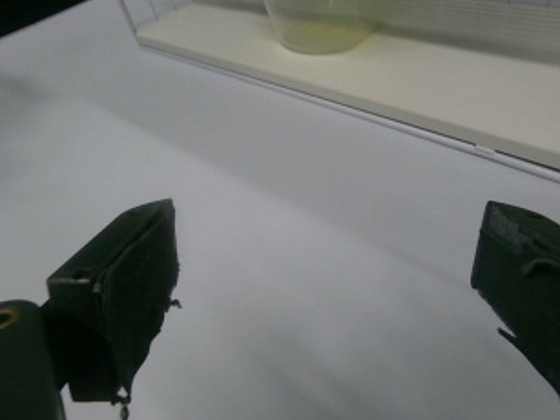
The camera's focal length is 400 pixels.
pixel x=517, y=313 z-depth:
8.1 centimeters.
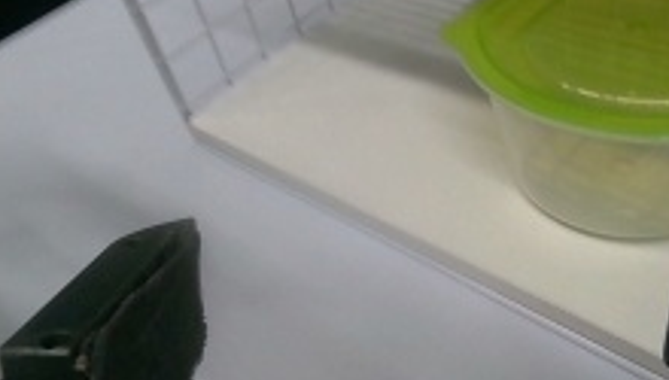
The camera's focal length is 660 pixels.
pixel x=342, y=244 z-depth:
26.1 centimeters.
